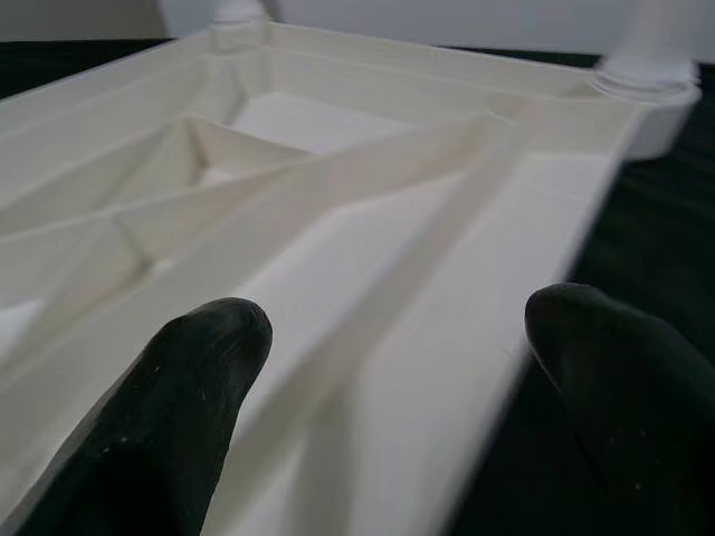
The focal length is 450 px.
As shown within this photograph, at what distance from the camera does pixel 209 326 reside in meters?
0.078

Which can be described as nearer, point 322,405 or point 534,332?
point 534,332

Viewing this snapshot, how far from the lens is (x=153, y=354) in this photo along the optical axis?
0.069 meters

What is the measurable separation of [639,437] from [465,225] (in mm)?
140

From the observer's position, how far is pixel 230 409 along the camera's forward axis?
0.081 m

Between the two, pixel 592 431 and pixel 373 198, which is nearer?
pixel 592 431

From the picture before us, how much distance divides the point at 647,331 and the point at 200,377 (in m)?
0.069

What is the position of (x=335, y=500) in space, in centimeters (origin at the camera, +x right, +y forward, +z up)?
(-0.6, 12.2, -6.4)

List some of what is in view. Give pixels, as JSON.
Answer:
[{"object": "ribbed underside", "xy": [369, 257]}]

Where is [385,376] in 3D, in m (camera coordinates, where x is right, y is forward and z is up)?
(0.009, 0.150, -0.038)

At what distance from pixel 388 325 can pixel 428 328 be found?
15 millimetres

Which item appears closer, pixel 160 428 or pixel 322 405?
pixel 160 428

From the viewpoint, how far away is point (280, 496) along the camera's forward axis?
0.125 meters

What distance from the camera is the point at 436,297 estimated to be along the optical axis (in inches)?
6.89

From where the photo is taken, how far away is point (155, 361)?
0.067 meters

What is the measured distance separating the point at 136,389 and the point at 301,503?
7.9 centimetres

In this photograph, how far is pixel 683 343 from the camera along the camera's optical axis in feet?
0.223

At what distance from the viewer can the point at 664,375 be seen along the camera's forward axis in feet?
0.207
